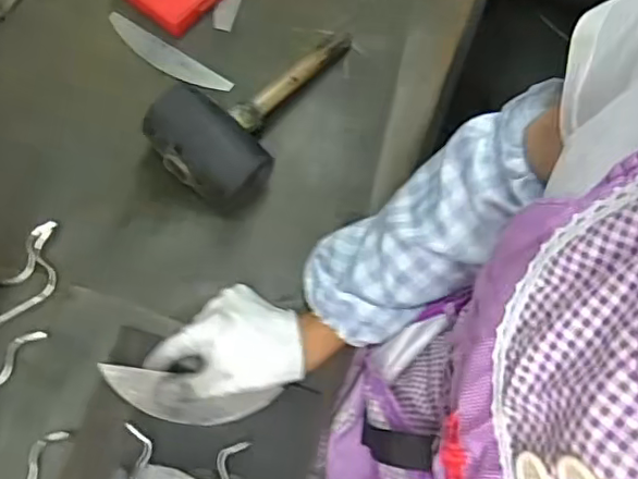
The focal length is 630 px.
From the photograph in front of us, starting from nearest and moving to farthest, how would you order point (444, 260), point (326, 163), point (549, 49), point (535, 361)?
point (535, 361) < point (444, 260) < point (326, 163) < point (549, 49)

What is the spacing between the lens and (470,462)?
12.25 inches

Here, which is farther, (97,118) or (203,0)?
(203,0)

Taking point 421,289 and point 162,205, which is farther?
point 162,205

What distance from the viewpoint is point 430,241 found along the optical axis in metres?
0.463

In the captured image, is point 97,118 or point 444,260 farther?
point 97,118

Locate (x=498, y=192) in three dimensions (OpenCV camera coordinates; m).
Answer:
(0.119, -0.034, 0.431)

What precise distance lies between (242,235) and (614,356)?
40.7cm

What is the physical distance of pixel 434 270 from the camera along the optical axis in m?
0.481

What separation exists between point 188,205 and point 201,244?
0.040 metres

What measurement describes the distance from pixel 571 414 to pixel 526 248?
0.289 feet

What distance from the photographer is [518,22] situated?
1.599 metres

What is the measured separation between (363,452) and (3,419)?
29.2 cm

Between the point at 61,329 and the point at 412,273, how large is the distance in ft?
0.984

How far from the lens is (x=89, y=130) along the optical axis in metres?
0.580

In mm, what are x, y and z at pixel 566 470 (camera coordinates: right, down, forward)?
(83, 76, 234)

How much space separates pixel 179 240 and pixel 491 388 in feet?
1.185

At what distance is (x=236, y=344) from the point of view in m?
0.495

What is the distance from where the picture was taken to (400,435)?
46.1 cm

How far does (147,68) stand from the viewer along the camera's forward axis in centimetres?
62.6

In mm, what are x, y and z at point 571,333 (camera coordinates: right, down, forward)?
(94, 34, 253)

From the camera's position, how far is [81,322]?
1.792 ft

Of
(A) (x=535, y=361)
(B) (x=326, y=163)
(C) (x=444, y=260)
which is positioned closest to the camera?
(A) (x=535, y=361)
